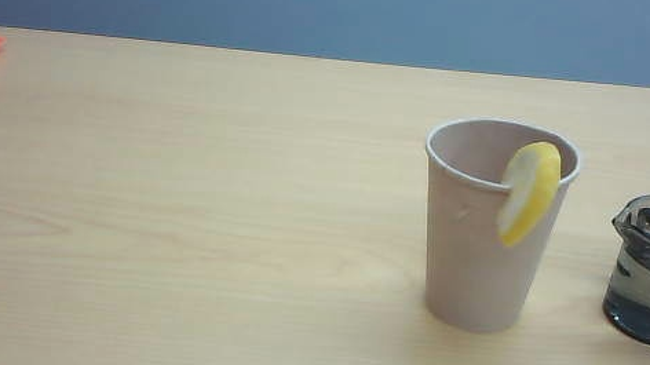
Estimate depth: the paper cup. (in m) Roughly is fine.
0.28 meters
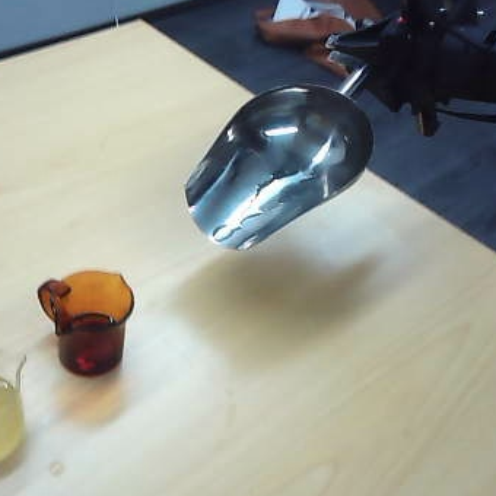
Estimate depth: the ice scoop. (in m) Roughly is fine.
0.53 meters
